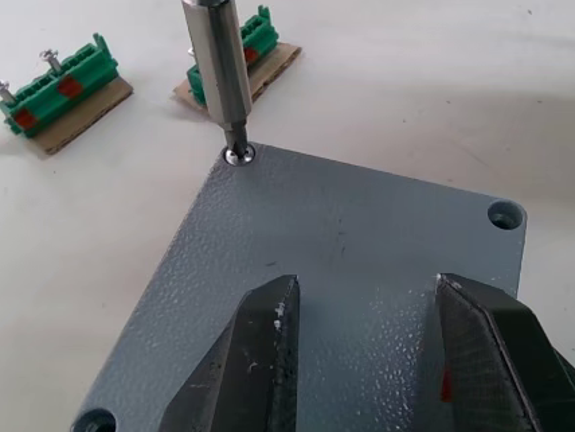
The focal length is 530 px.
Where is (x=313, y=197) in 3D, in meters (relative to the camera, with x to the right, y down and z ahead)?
(0.006, -0.004, 0.119)

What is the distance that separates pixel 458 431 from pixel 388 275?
33mm

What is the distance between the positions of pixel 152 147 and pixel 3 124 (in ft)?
0.217

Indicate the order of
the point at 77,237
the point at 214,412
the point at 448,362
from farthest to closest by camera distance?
the point at 77,237, the point at 448,362, the point at 214,412

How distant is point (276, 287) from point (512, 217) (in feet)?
0.192

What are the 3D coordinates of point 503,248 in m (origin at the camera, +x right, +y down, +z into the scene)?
(0.046, 0.007, 0.110)

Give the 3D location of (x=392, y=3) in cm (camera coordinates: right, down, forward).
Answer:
(5.1, -10.1, 25.8)

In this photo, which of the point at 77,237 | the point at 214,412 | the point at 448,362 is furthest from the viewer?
the point at 77,237

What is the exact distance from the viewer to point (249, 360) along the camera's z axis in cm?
7.0

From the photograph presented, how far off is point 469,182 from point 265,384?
0.151 m

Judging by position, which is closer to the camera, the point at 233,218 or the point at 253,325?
the point at 253,325

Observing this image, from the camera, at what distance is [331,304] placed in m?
0.103

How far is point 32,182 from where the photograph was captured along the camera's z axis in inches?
8.12

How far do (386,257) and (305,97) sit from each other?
5.02 inches

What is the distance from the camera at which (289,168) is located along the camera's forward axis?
12.4 centimetres

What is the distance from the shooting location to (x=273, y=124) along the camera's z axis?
8.46 inches

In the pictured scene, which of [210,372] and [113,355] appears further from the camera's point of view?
[113,355]

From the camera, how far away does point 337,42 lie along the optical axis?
0.794 ft

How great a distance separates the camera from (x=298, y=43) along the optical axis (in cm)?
24.4

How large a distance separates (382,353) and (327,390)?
13mm

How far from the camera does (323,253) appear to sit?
0.110 metres

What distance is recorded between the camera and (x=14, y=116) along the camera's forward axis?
20.2 cm

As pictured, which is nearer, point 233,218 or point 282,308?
point 282,308
